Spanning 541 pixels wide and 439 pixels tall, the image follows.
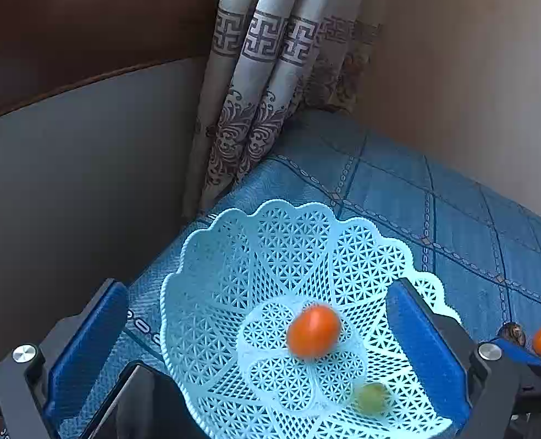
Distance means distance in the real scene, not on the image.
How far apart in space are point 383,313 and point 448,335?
197 mm

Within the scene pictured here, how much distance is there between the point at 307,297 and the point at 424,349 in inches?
7.58

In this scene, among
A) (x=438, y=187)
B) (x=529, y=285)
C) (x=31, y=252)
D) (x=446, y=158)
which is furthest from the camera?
(x=446, y=158)

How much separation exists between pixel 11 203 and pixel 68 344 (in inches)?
8.14

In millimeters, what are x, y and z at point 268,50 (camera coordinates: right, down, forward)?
(-1, -163, 299)

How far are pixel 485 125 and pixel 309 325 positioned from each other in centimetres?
118.8

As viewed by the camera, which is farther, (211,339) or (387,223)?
(387,223)

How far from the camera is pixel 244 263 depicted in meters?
0.261

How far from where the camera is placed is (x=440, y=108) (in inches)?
42.20

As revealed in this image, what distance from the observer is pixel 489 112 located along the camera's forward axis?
3.279ft

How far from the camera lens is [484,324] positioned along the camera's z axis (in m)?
0.305

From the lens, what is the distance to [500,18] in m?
0.811

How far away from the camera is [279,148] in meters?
0.417

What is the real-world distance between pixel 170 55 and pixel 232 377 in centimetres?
30.3

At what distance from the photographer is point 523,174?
1044mm

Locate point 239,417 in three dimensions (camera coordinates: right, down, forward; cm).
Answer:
(-1.7, 11.8, 17.6)

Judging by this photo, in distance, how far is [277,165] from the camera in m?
0.386

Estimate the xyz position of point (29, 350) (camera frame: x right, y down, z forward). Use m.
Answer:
(-0.060, 0.035, 0.065)

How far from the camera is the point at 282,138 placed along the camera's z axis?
1.453 feet

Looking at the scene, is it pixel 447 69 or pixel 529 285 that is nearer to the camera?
pixel 529 285

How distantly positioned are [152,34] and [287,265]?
247mm

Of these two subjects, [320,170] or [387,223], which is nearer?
[387,223]

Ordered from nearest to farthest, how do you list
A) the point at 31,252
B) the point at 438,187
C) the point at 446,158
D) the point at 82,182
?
the point at 31,252
the point at 82,182
the point at 438,187
the point at 446,158
